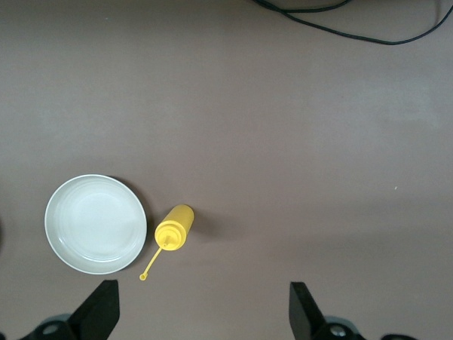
what's the forward distance to the yellow squeeze bottle @ (172, 230) from the fingertips along the approach axis
No need to be exact. Reply in plain English. -> The approach depth from the fingertips to the yellow squeeze bottle @ (172, 230) is about 27 centimeters.
What lateral offset separates the yellow squeeze bottle @ (172, 230) from the gripper's fingertips? No need to be exact. Reply in plain English. -> Compared with the fingertips, the yellow squeeze bottle @ (172, 230) sits off to the side by 7 centimeters to the left.
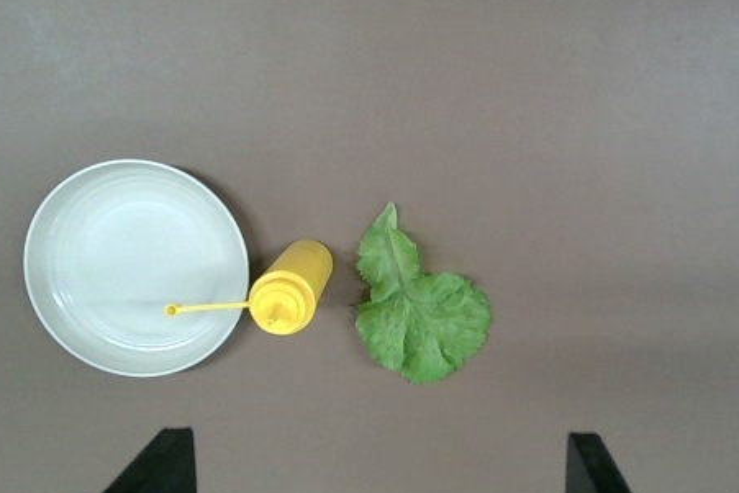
what's the forward distance to the yellow squeeze bottle @ (284, 295) from the fingertips along the approach axis
No need to be exact. Reply in plain English. -> The approach depth from the fingertips to the yellow squeeze bottle @ (284, 295) is about 28 centimeters.
What lateral offset separates the yellow squeeze bottle @ (284, 295) from the gripper's fingertips? No need to be exact. Reply in plain English. -> Compared with the fingertips, the yellow squeeze bottle @ (284, 295) sits off to the side by 9 centimeters to the left.
